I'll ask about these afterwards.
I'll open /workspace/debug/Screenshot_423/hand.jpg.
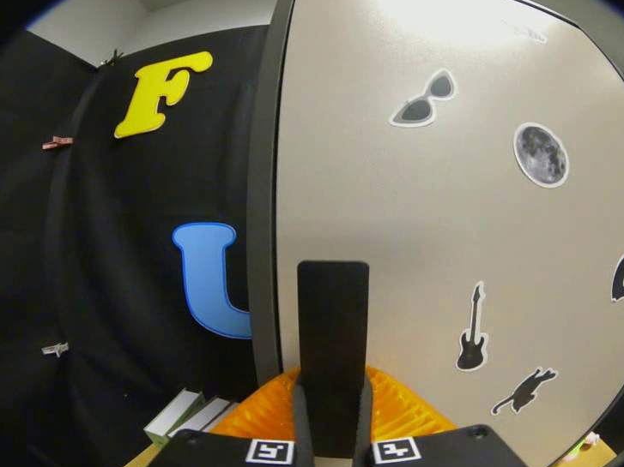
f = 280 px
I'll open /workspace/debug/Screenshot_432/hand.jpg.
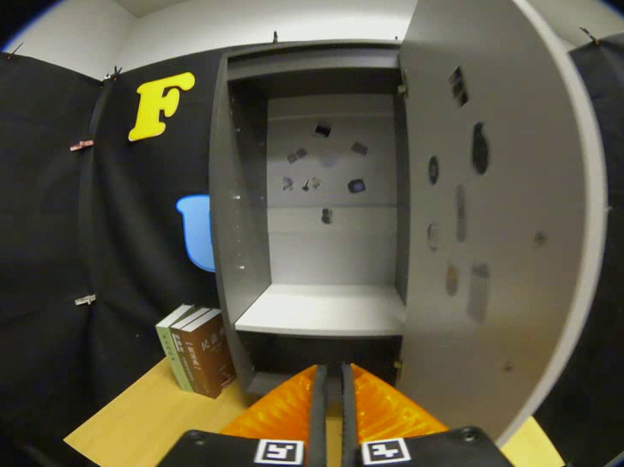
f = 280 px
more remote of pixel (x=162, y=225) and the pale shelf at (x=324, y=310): pixel (x=162, y=225)
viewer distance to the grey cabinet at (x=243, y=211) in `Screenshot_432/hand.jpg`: 59.4 cm
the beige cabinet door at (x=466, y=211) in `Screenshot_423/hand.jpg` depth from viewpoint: 13.0 cm
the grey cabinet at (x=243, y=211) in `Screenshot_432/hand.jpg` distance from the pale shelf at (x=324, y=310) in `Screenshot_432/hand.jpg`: 29.5 cm
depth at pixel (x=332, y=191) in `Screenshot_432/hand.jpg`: 73.0 cm
